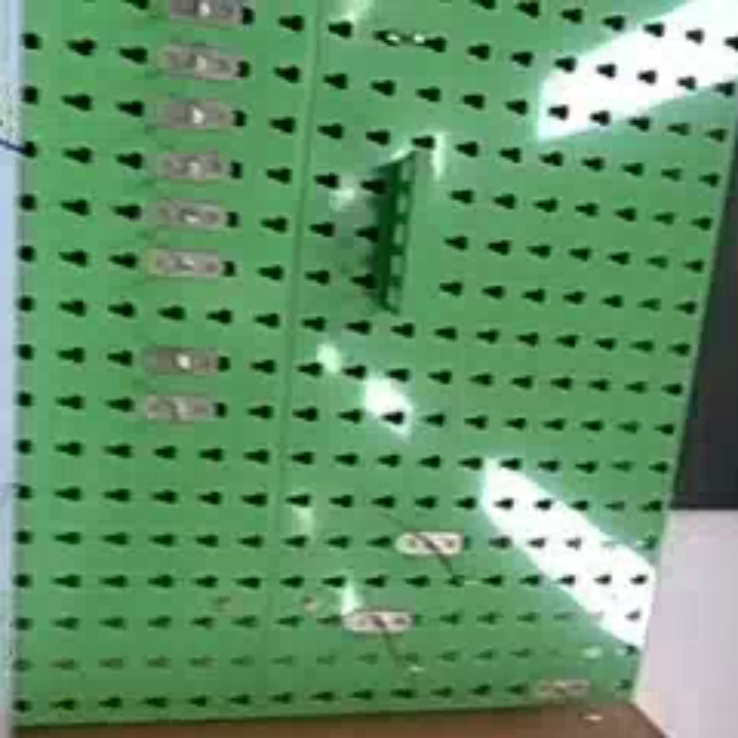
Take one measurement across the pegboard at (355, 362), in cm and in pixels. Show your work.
Physical span ≈ 75.9 cm
Opposite edges: (23, 362), (690, 362)
Span in the image = 690 - 23 = 667 px
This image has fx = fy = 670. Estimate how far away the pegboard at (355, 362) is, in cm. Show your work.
Distance = focal length * physical span / span in the image = 670 * 75.9 / 667 = 76.2 cm
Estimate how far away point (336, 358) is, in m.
0.726
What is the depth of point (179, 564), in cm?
73.8
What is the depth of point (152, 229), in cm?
67.1
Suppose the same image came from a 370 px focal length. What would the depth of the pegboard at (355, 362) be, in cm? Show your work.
Distance = focal length * physical span / span in the image = 370 * 75.9 / 667 = 42.1 cm
